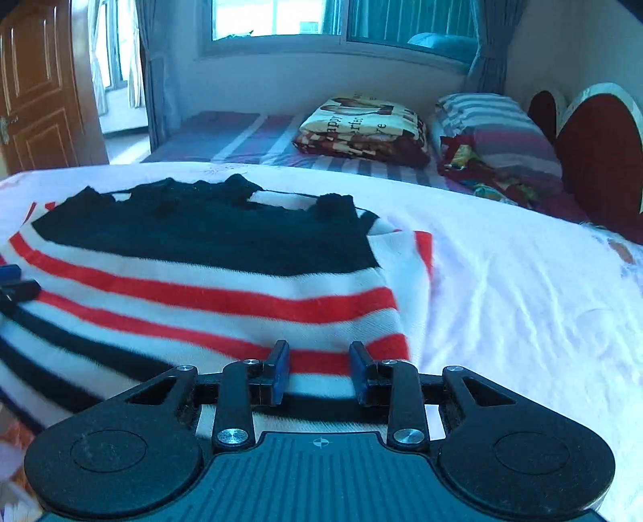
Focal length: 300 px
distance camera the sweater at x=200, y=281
18.1 cm
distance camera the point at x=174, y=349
14.9 cm
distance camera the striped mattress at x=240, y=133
122.7 cm
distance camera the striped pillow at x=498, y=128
88.6 cm
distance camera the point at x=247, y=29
129.5 cm
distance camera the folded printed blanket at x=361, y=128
96.1 cm
